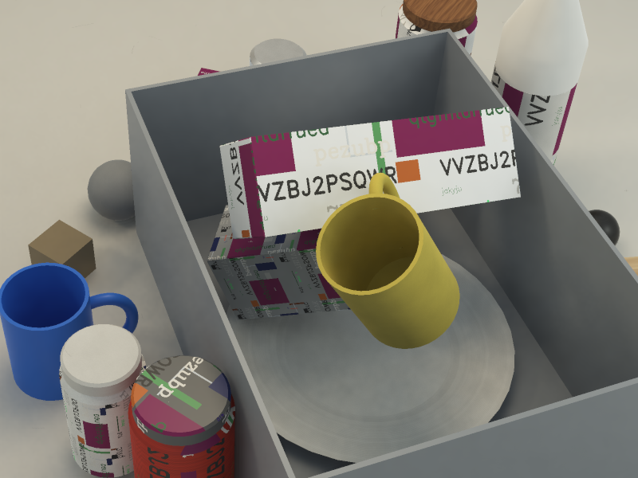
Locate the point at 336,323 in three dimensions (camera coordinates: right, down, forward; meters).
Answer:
(0.016, 0.074, 0.995)

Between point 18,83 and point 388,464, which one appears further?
point 18,83

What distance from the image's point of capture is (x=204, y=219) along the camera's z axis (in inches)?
42.44

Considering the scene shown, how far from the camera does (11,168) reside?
1.11 m

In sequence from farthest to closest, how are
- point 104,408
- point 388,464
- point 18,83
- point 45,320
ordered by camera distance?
point 18,83 → point 45,320 → point 104,408 → point 388,464

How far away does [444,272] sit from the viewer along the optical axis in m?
0.81

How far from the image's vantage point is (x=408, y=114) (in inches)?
42.68

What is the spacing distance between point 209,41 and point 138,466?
0.61 m

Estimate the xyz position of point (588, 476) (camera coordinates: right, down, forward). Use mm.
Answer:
(200, 176, 843)

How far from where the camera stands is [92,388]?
31.36 inches

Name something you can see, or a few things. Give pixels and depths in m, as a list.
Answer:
- mug [46,307]: 0.945 m

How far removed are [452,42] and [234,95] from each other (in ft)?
0.67

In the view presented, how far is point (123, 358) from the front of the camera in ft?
2.67

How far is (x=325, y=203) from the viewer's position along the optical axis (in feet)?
2.77

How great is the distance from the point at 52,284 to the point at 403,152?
12.00 inches

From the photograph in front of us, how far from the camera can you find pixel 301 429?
35.63 inches

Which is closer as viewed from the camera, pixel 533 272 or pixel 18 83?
pixel 533 272

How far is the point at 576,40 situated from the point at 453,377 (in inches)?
12.11
